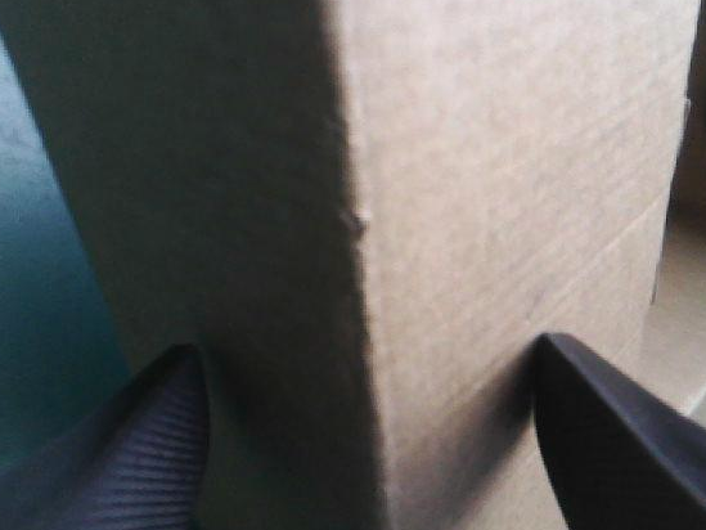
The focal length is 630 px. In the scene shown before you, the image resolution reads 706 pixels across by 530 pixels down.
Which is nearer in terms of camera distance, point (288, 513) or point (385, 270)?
point (385, 270)

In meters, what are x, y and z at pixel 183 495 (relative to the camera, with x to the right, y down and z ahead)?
(-0.028, 0.038, 0.109)

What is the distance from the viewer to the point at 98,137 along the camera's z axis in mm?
113

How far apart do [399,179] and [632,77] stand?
6.4cm

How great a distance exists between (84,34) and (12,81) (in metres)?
0.21

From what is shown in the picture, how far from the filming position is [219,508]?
6.44 inches

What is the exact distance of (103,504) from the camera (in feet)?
0.26

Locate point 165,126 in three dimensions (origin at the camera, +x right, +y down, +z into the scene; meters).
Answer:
(-0.028, -0.020, 0.093)

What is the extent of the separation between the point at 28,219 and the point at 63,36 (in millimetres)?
190

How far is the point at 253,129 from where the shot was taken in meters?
0.08

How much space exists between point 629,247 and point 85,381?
229mm

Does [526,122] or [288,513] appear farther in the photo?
[288,513]

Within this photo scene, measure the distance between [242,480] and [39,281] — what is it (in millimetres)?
174

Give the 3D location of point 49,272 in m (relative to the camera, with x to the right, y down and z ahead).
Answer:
(-0.128, 0.003, 0.275)

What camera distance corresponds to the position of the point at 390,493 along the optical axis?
0.321 feet

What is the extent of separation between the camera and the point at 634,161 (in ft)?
0.42

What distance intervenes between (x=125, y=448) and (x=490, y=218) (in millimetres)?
59

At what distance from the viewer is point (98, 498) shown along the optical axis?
7.8cm

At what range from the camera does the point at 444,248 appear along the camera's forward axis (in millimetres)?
86

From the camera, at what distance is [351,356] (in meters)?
0.09

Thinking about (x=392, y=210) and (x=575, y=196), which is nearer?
(x=392, y=210)
